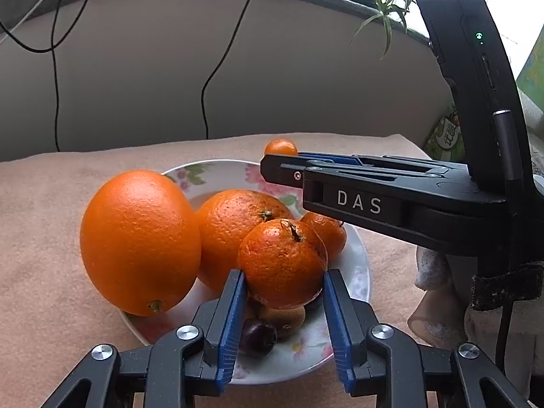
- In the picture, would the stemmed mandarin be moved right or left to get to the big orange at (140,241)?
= left
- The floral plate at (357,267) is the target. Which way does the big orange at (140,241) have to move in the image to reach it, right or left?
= right
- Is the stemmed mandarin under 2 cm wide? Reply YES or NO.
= NO
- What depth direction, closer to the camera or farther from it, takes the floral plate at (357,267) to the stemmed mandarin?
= closer
